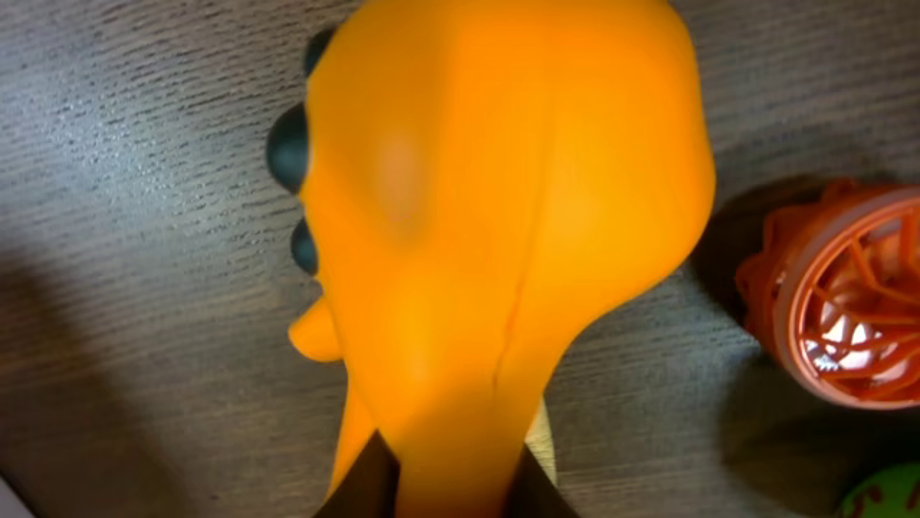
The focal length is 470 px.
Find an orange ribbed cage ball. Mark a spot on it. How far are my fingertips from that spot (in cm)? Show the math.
Where the fingertips would meet: pixel (454, 428), depth ≈ 9.5 cm
Orange ribbed cage ball: pixel (848, 294), depth ≈ 9.9 cm
Ahead = object depth - fingertip depth = 9.9 - 9.5 = 0.4 cm
Right of the fingertips ≈ 8.4 cm
Down from the fingertips ≈ -2.7 cm
Straight-line distance = √(ahead² + right² + down²) = √(0.4² + 8.4² + (-2.7)²) = 8.8 cm
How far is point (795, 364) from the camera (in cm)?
10.4
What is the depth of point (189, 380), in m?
0.14
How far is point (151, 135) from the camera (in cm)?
12.1
